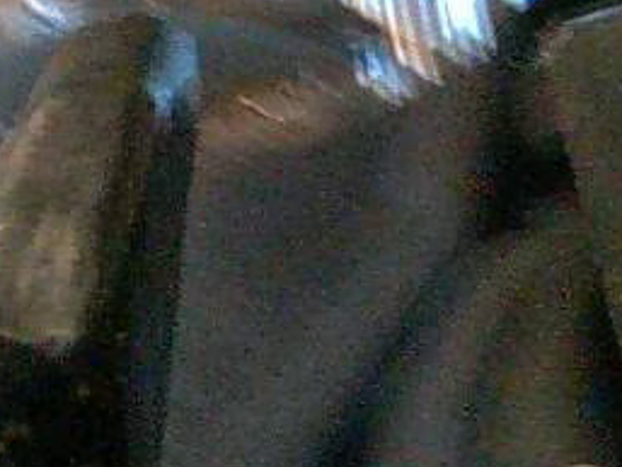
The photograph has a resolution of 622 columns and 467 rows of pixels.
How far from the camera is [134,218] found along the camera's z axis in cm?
6.4

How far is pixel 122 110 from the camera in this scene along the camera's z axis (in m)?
0.07

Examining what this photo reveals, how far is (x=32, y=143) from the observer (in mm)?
67

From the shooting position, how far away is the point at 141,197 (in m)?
0.07

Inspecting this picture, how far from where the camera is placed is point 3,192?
6.4cm

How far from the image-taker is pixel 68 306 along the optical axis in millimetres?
58

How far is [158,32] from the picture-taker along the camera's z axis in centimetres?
8.0
